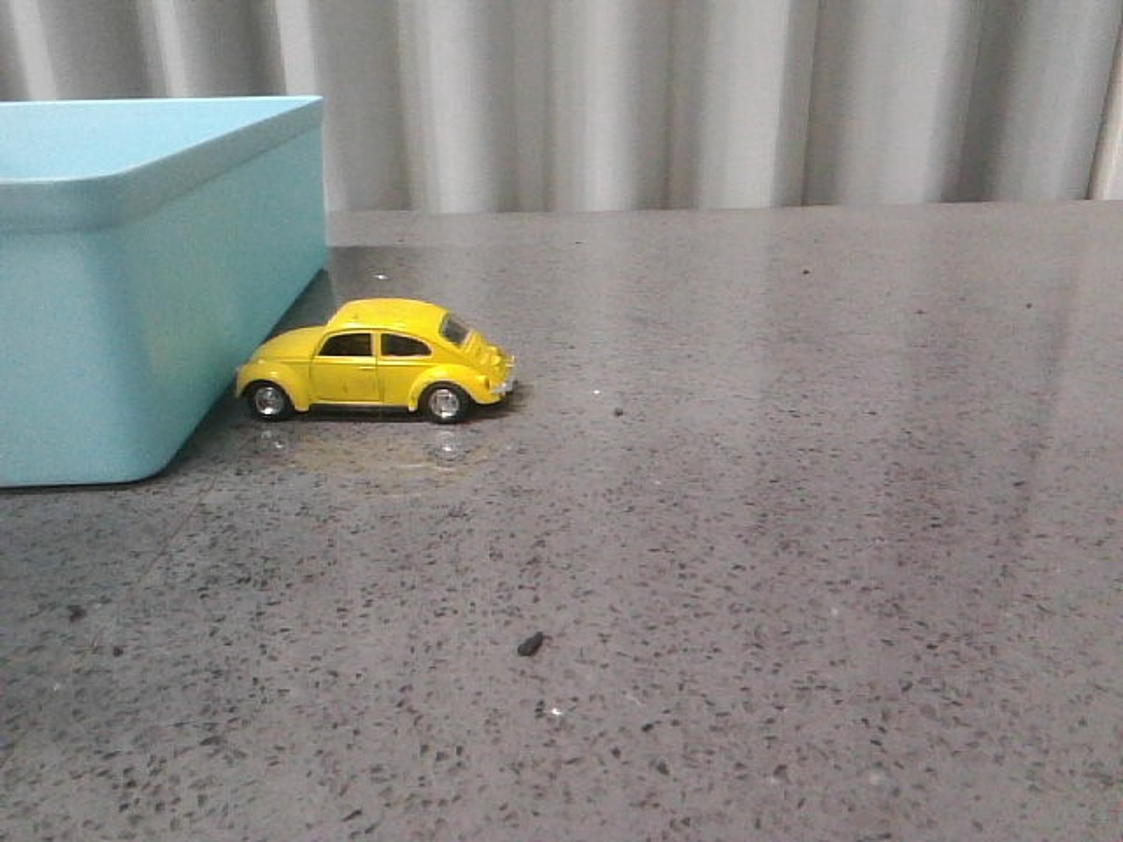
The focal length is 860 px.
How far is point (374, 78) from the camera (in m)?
0.743
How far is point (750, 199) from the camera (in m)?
0.717
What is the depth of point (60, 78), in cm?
69.4
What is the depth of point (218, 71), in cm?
71.2
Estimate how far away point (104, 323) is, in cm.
26.2
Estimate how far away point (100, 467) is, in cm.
28.1
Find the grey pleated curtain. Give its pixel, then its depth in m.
(604, 102), 0.690 m
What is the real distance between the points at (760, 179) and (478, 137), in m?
0.235
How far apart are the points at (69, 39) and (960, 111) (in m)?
0.762
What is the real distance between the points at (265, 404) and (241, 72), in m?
0.539
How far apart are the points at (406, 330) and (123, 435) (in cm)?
10.3
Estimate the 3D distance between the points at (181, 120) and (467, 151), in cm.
24.0
